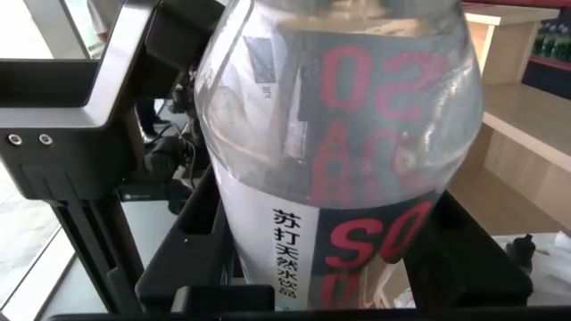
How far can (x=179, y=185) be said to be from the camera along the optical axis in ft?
2.23

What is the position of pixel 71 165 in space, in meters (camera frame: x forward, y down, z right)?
(0.231, 0.004, -0.171)

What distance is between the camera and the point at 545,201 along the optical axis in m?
0.71

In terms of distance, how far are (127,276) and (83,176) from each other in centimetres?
14.5

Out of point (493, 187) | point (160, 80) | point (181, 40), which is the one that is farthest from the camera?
point (493, 187)

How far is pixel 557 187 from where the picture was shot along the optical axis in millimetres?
681

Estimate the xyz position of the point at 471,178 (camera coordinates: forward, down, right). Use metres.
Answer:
(0.852, 0.055, 0.543)

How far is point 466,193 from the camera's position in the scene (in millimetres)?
801

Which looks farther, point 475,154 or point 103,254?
point 475,154

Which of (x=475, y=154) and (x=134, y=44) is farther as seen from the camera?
(x=475, y=154)

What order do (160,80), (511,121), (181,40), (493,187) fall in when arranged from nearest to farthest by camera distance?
(181,40) → (160,80) → (511,121) → (493,187)

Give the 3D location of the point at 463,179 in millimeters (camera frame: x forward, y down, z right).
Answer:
(855, 58, 521)

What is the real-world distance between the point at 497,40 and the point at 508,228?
43.8cm

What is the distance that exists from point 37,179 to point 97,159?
6.0cm

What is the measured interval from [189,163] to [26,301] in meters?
1.92

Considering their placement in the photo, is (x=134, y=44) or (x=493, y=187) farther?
(x=493, y=187)

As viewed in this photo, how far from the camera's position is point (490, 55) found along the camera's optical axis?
27.39 inches

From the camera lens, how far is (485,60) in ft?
2.28

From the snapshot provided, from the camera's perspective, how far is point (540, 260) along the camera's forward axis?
49.6 centimetres

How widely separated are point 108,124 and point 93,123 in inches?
0.41

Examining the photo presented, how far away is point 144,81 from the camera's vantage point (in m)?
0.20

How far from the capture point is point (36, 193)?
0.25m
